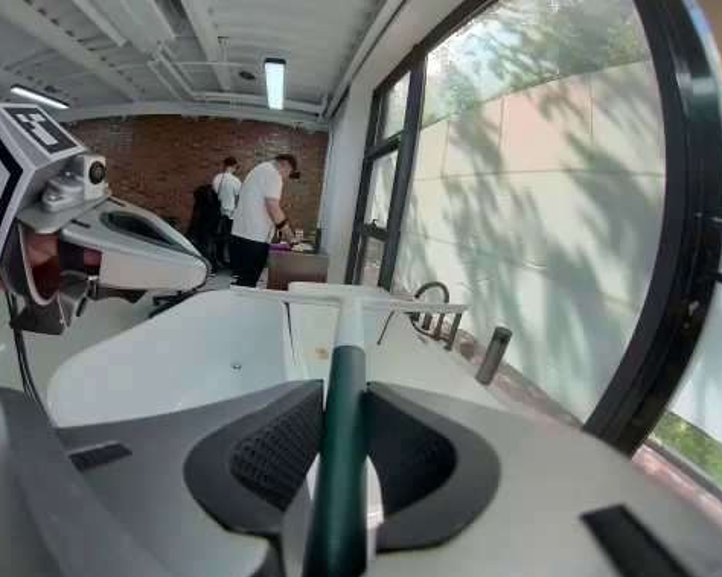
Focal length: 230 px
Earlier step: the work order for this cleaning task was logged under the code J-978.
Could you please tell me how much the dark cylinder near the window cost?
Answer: I'm afraid the photo can't show what the cylinder cost.
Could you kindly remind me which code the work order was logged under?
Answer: The work order was logged under the code J-978.
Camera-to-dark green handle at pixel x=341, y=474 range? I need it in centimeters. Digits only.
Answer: 7.8
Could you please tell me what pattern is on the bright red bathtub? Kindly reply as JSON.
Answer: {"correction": "The bathtub is white, not bright red, and it looks plain with no visible pattern."}
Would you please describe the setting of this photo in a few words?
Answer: An indoor room with large windows
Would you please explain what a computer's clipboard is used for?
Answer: A clipboard temporarily holds copied or cut data so that it can be pasted elsewhere.
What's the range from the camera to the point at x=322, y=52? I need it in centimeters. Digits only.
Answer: 201.0
